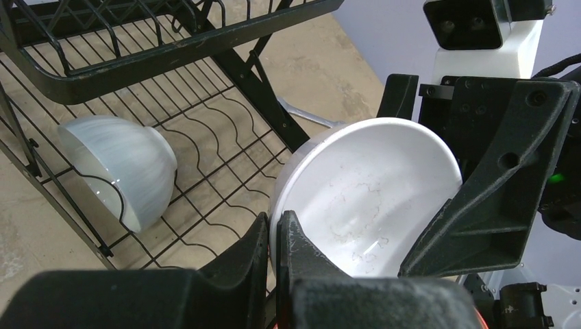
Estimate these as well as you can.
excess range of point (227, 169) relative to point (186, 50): 26.4 cm
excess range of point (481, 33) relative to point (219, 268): 9.6 cm
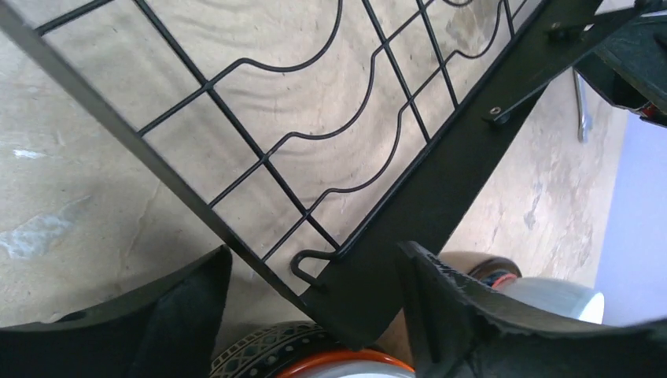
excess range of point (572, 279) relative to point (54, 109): 41.8 cm
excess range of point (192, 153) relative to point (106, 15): 2.6 cm
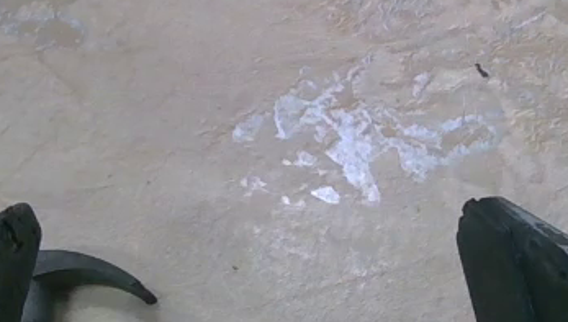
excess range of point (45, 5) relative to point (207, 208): 4.3 cm
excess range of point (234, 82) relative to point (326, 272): 3.1 cm
